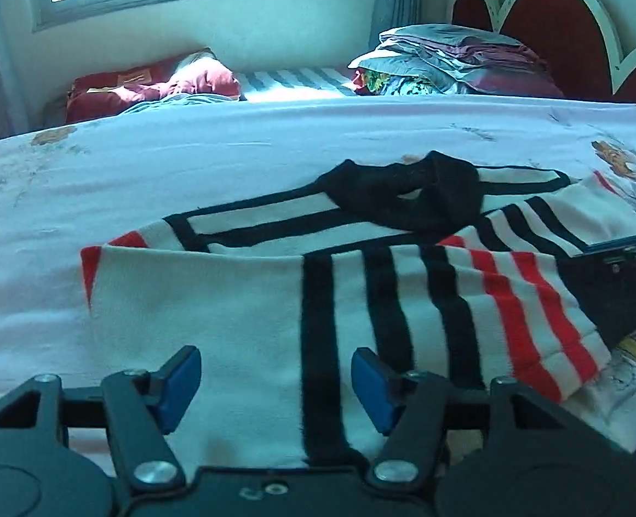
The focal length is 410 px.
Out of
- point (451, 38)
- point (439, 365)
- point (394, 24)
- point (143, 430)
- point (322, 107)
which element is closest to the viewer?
point (143, 430)

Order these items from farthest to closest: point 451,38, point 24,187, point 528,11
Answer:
point 528,11
point 451,38
point 24,187

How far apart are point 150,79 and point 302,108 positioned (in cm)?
117.0

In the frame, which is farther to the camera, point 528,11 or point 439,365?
point 528,11

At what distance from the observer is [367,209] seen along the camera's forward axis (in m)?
0.310

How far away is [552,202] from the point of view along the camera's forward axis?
1.051ft

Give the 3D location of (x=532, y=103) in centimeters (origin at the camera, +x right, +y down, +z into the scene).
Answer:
(37.6, -26.2, 59.9)

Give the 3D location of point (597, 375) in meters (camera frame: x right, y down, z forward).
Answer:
(0.170, 0.069, 0.196)

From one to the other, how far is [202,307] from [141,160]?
0.222 metres

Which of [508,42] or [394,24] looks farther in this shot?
[394,24]

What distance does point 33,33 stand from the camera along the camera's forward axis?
1220 mm

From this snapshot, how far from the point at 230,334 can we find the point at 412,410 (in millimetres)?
135

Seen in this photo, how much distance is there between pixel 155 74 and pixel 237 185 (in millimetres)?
1355

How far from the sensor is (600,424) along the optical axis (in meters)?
0.172

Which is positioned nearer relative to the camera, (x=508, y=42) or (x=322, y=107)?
(x=322, y=107)

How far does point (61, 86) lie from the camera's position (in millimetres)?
1397

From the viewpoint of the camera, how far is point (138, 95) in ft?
3.887

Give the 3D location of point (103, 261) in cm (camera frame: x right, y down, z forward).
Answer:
(-12.5, 0.2, 21.7)

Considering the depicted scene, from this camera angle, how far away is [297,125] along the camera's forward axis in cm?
44.0

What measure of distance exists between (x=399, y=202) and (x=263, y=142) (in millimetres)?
162

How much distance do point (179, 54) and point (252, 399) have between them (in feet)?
5.678

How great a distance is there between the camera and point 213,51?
1.589 metres

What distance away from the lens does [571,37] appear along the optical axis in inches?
45.72
